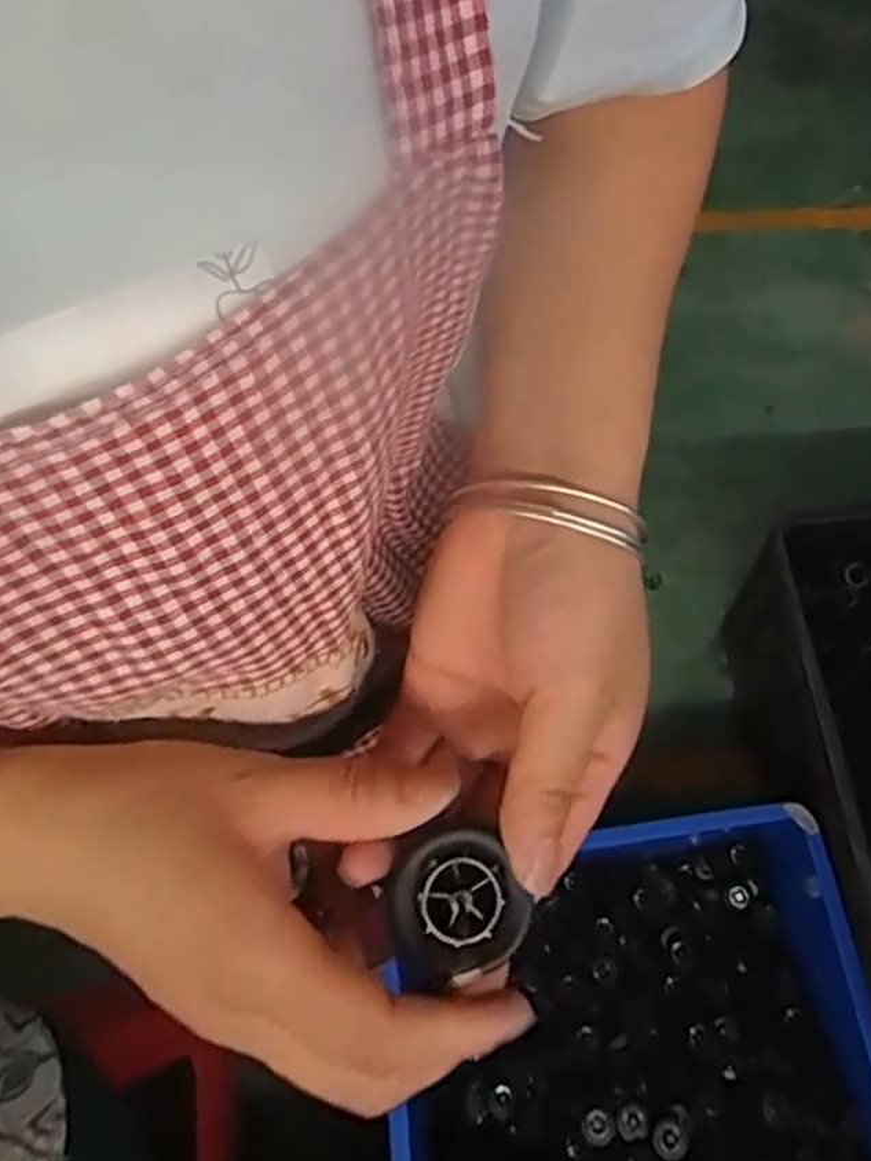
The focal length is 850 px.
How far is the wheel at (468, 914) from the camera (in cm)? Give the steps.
Edge pixels: (454, 815), (454, 989)
Actual size: about 4.9 cm
Size in the image = 989 - 815 = 174 px
Depth = focal length * actual size / size in the image = 850 * 4.9 / 174 = 23.9 cm
